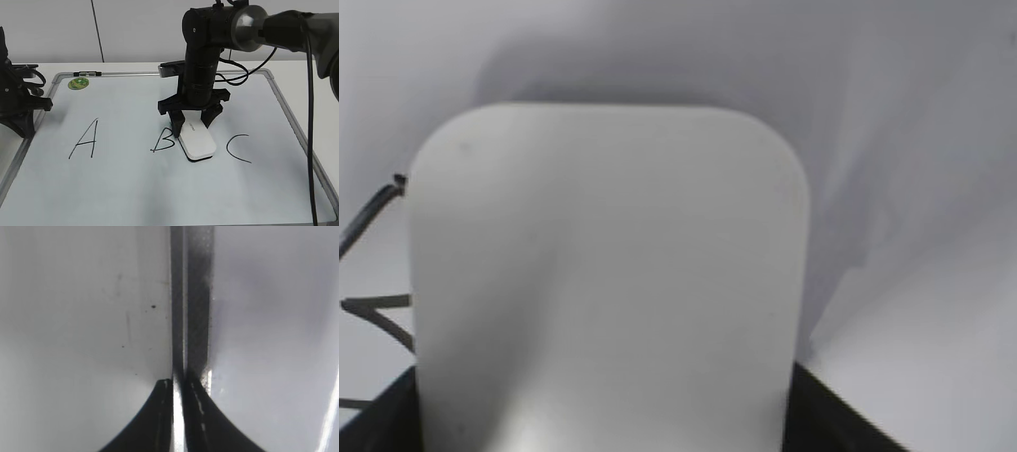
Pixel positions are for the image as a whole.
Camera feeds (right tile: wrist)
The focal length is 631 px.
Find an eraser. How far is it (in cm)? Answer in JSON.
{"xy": [605, 333], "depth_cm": 9.8}
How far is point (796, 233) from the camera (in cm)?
9.4
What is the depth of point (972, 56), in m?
0.120
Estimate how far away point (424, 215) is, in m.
0.093
